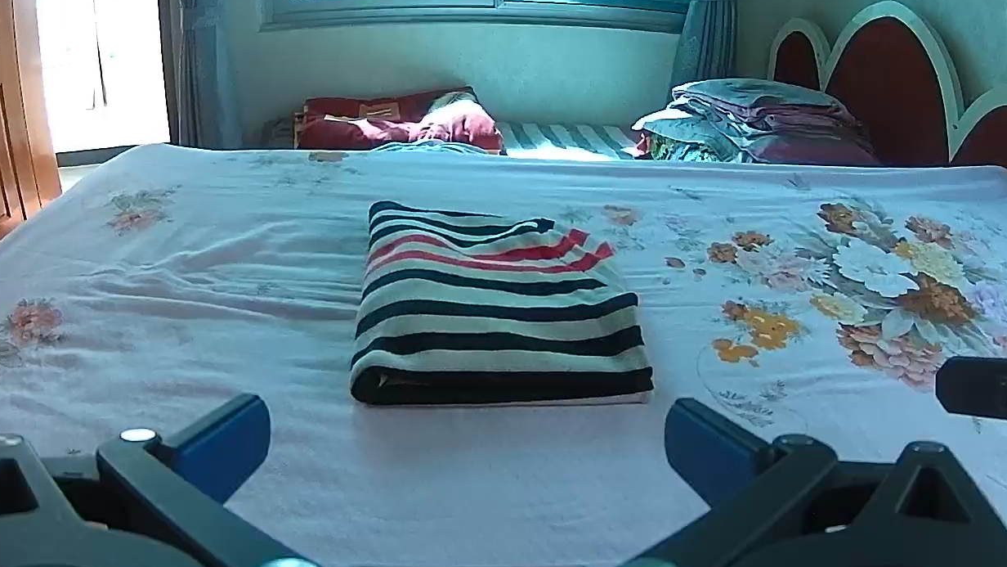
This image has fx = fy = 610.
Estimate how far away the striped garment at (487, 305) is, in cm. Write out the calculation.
Physical size ≈ 21.6 cm
Opposite edges: (359, 303), (638, 309)
Apparent size = √((638 - 359)² + (309 - 303)²) = 279 px
Depth = focal length · physical size / apparent size = 610 · 21.6 / 279 = 47.2 cm
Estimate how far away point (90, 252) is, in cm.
56.4
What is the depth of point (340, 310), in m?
0.52
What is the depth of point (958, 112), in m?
1.23
